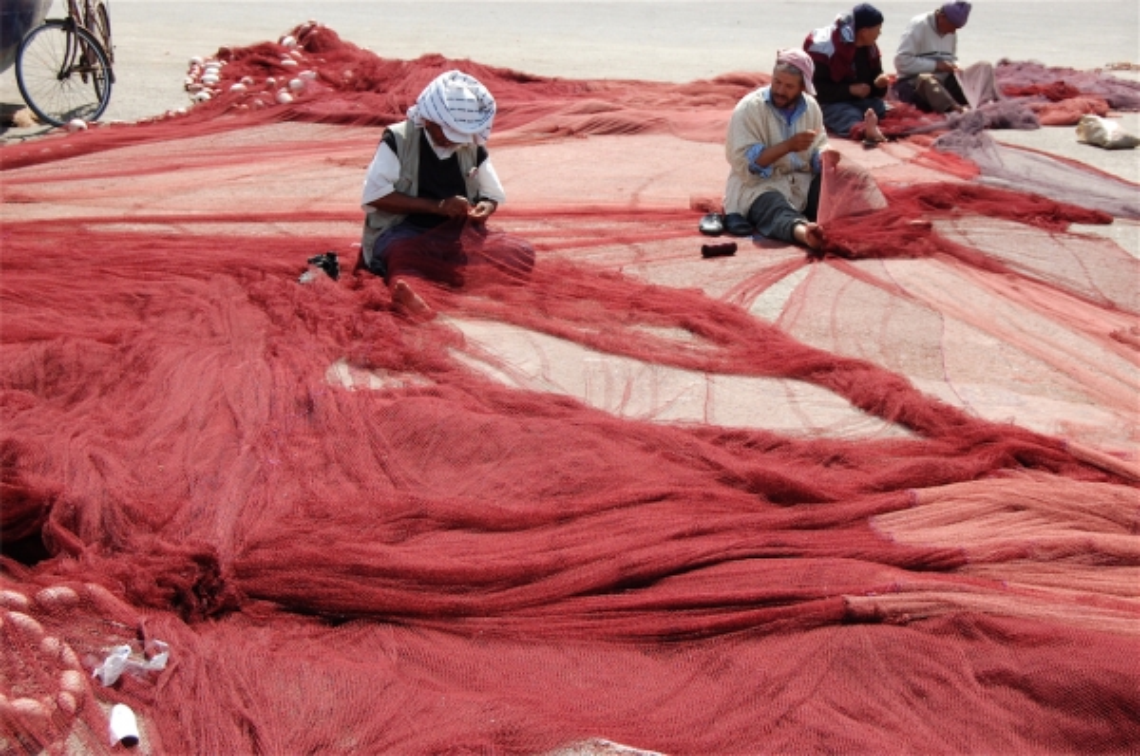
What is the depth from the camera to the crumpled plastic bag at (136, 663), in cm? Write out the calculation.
Edge pixels: (92, 672), (169, 650)
Real span across the view ≈ 17.4 cm
Span in the image = √((169 - 92)² + (672 - 650)²) = 80 px
Focal length ≈ 1120 px
Distance from the camera = focal length × real span / span in the image = 1120 × 17.4 / 80 = 243.6 cm
